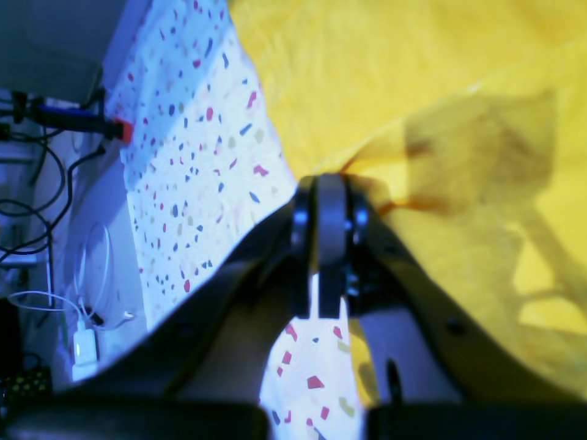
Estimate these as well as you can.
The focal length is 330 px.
From where the camera sits, does the surface at x=531, y=200 lie nearer than the point located at x=419, y=61? (Y/N)
Y.
camera to the surface at x=583, y=113 distance pls
[inches] Number only.
4.4
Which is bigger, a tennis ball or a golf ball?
A tennis ball is bigger than a golf ball.
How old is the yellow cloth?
Can't tell from the photo
What distance is the surface at x=156, y=68 from the camera at, in inches? Number only.
16.6
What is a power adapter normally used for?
It converts mains electricity into the lower voltage that a device needs.
distance from camera to the surface at x=309, y=36, in inches? Number only.
9.0
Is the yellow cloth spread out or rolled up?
Mostly spread out, with some creases
